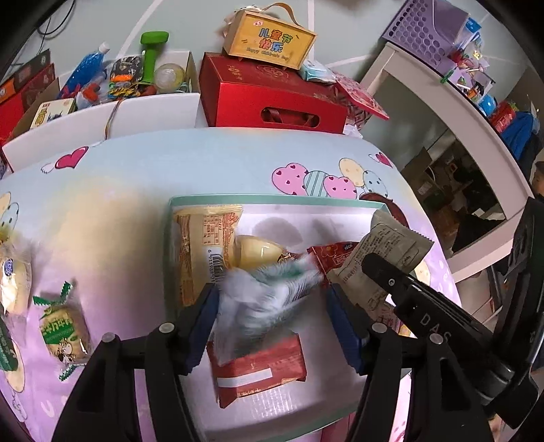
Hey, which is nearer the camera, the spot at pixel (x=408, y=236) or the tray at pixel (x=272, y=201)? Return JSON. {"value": "spot at pixel (x=408, y=236)"}
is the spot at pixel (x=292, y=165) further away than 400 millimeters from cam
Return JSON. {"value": false}
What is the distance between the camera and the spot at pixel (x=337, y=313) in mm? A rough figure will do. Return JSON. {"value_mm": 93}
